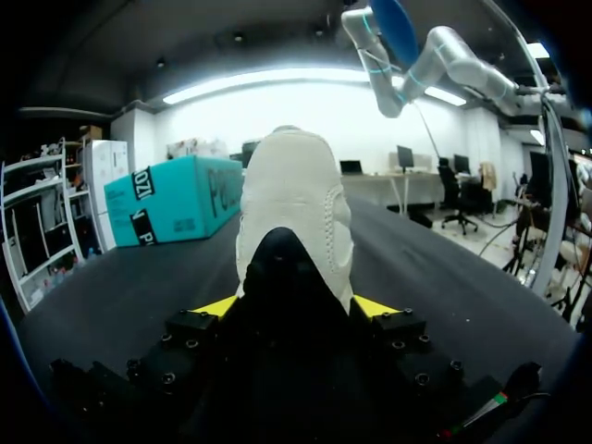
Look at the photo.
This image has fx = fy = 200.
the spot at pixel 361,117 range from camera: 286.6 cm
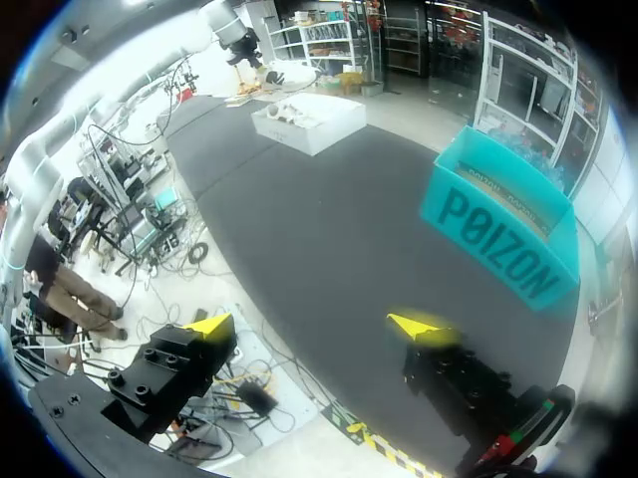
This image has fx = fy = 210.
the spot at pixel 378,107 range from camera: 250.7 cm
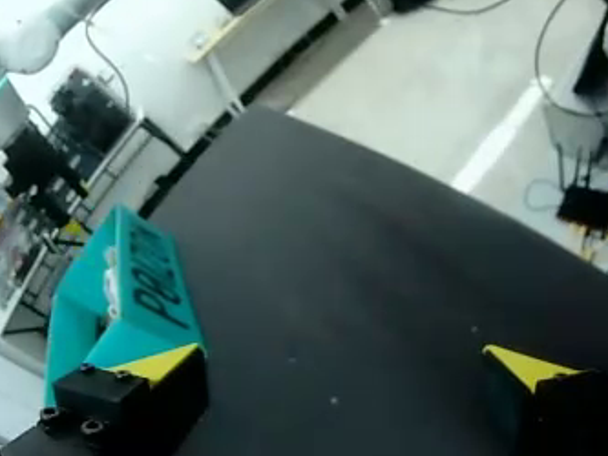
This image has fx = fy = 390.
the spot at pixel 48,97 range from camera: 238.6 cm
